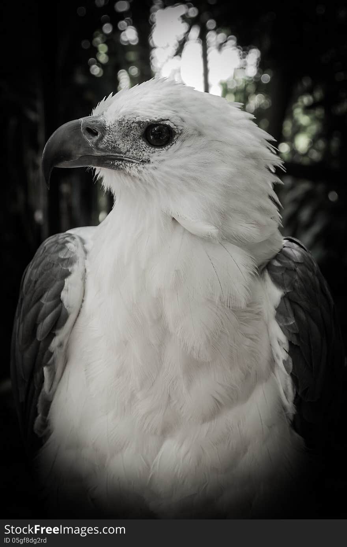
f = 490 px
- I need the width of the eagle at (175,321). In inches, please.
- About 8.8 inches
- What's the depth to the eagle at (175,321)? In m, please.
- About 0.314 meters
